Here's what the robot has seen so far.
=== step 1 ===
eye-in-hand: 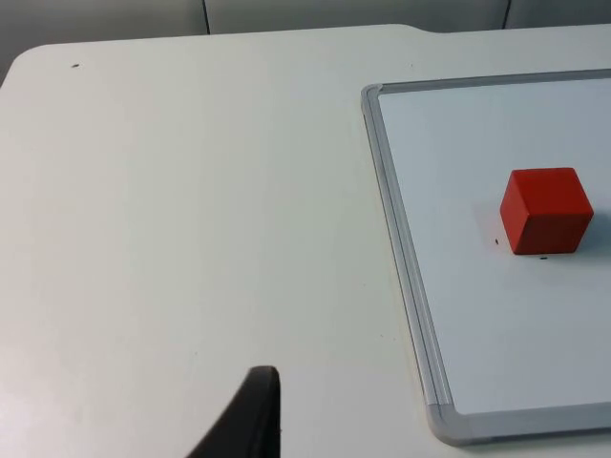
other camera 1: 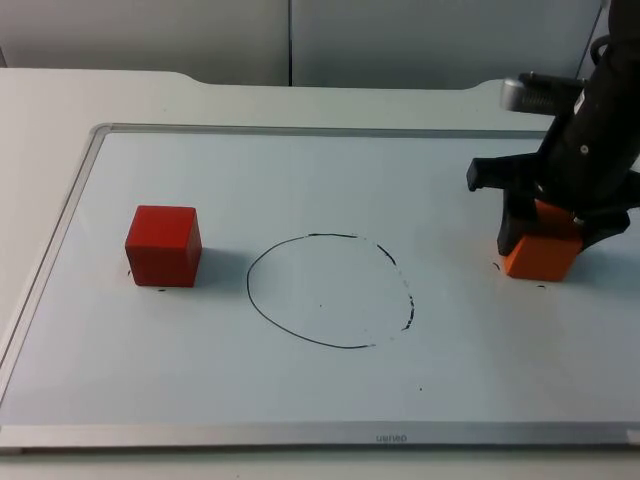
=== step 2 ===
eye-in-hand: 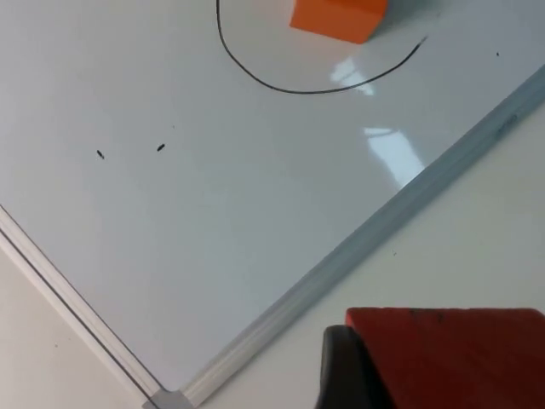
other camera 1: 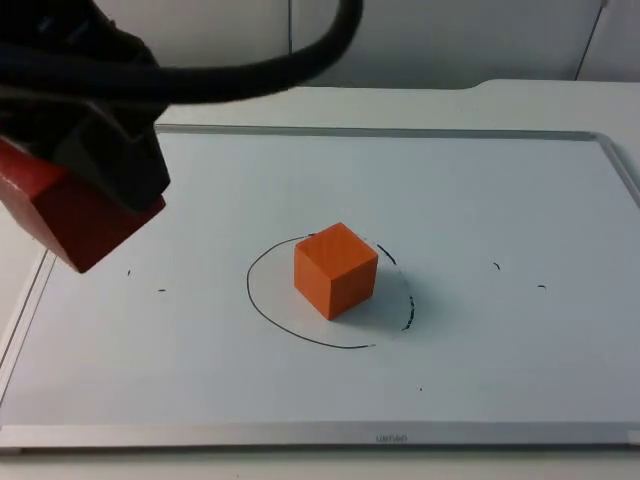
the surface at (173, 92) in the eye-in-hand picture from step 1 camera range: 25.6 inches
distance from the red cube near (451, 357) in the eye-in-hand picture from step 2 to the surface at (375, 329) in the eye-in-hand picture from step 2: 0.6 inches
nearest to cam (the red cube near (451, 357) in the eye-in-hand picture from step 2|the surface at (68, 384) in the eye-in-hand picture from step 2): the red cube near (451, 357) in the eye-in-hand picture from step 2
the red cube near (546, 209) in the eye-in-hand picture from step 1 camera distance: 17.4 inches
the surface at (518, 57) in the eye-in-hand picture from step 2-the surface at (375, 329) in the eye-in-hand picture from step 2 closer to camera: the surface at (375, 329) in the eye-in-hand picture from step 2
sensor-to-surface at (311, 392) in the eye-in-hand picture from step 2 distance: 13.8 inches
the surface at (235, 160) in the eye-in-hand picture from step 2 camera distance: 13.4 inches
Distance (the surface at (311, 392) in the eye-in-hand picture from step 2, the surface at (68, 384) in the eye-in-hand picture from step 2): 6.2 inches
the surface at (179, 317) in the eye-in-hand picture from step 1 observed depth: 17.9 inches
